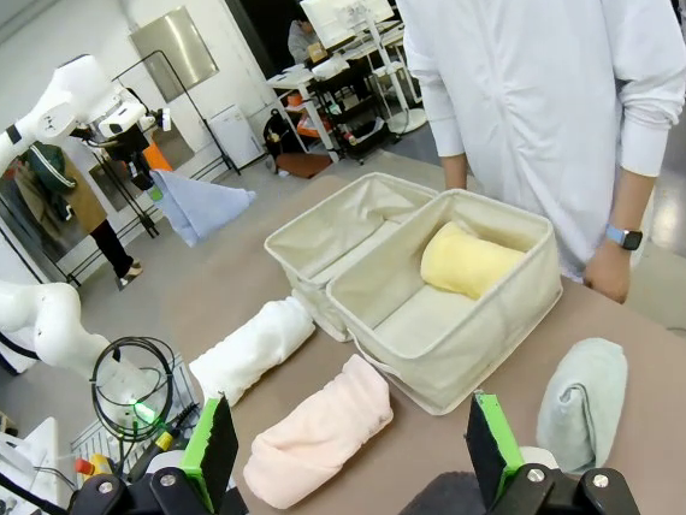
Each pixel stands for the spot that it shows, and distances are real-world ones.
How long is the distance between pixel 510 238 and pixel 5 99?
4707mm

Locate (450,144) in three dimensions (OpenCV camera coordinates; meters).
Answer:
(0.214, -0.227, 0.839)

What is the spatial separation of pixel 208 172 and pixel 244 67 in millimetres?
1165

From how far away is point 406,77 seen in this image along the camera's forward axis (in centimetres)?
341.1

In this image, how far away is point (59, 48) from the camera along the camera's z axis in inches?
130.00

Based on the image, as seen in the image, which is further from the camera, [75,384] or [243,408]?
[75,384]

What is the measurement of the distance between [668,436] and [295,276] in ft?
1.956

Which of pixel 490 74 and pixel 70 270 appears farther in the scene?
pixel 70 270

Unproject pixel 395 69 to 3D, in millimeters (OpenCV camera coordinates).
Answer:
(395, -1458, 3150)

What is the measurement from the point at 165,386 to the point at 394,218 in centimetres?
69.8

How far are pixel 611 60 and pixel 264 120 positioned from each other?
14.270 feet

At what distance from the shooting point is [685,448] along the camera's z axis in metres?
0.360

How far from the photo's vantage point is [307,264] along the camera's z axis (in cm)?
87.3

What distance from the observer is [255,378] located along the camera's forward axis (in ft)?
2.356

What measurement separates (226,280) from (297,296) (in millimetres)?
328

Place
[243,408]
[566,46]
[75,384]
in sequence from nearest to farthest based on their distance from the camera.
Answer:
1. [566,46]
2. [243,408]
3. [75,384]

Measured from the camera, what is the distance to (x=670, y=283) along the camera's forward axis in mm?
1447

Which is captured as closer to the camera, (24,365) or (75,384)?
(75,384)

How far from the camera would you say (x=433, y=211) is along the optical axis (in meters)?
0.695

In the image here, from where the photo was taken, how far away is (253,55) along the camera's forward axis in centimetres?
417.9

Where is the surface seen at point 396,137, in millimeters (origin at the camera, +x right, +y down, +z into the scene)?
(420, -952, 3365)

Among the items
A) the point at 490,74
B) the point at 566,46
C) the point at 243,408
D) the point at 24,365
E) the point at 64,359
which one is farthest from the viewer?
the point at 24,365

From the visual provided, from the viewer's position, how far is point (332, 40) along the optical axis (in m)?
2.971
